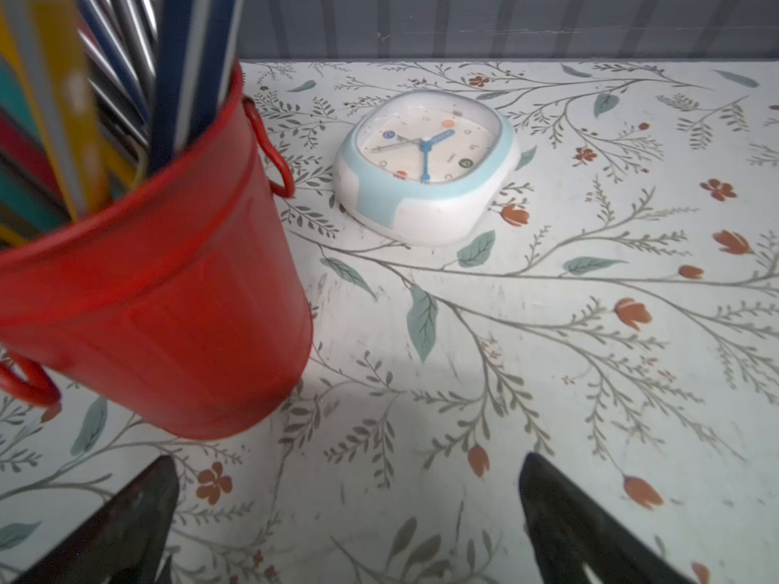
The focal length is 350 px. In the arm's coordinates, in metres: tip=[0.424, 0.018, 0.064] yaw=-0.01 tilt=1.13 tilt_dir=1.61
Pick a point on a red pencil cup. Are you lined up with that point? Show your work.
Red pencil cup: at (153, 298)
Spot straight below the gripper: (357, 503)
Error right in the image ≈ -0.040 m
Error up in the image ≈ 0.030 m
Image right, in the arm's axes = (cos(yaw), sin(yaw)) = (cos(-0.01), sin(-0.01)) = (1.000, -0.010)
Image up, in the arm's axes = (-sin(yaw), cos(yaw)) = (0.010, 1.000)
Move = error right · image right + error up · image up = -0.040 · (1.000, -0.010) + 0.030 · (0.010, 1.000) = (-0.040, 0.030) m
Goal = tip + move = (0.424, 0.018) + (-0.040, 0.030) = (0.384, 0.048) m
Distance to move = √((-0.040)² + 0.030²) = 0.050 m
Lined up (within 0.02 m)? 0.050 ≥ 0.02, so no
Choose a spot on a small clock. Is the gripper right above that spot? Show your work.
Small clock: at (426, 167)
Spot straight below the gripper: (357, 503)
Error right in the image ≈ 0.046 m
Error up in the image ≈ 0.138 m
Image right, in the arm's axes = (cos(yaw), sin(yaw)) = (cos(-0.01), sin(-0.01)) = (1.000, -0.010)
Image up, in the arm's axes = (-sin(yaw), cos(yaw)) = (0.010, 1.000)
Move = error right · image right + error up · image up = 0.046 · (1.000, -0.010) + 0.138 · (0.010, 1.000) = (0.047, 0.138) m
Goal = tip + move = (0.424, 0.018) + (0.047, 0.138) = (0.471, 0.156) m
Distance to move = √(0.047² + 0.138²) = 0.146 m
Lined up (within 0.02 m)? 0.146 ≥ 0.02, so no
